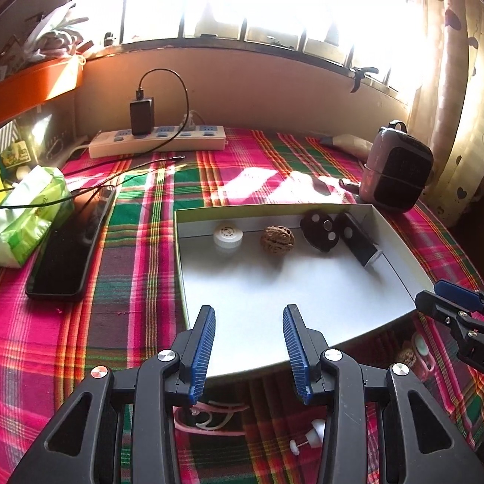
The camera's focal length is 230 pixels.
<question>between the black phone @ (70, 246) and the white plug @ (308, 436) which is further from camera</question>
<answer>It would be the black phone.</answer>
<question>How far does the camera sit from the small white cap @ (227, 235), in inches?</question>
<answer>Roughly 8.2 in from the viewpoint.</answer>
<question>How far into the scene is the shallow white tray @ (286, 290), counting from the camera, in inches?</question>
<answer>7.8 in.</answer>
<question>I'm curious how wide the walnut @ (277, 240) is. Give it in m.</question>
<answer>roughly 0.032 m</answer>
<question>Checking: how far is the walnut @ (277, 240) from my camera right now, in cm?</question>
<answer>I'd say 20.8 cm.</answer>
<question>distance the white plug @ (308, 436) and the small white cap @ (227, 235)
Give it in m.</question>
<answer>roughly 0.176 m</answer>
